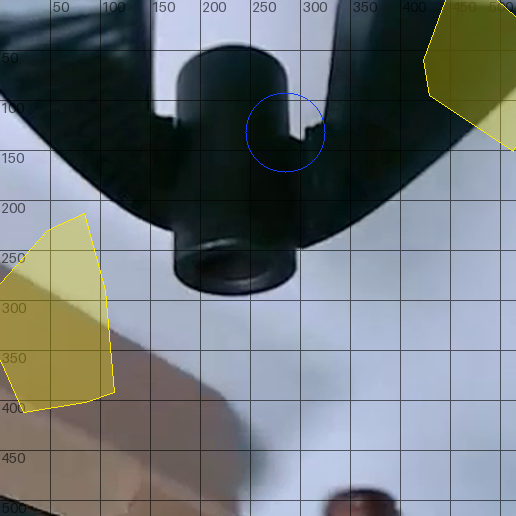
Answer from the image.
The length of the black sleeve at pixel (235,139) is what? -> Somewhere around 4.5 centimeters.
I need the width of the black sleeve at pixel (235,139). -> It measures about 2.0 centimeters.
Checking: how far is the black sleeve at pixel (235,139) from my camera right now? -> Roughly 12.8 centimeters.
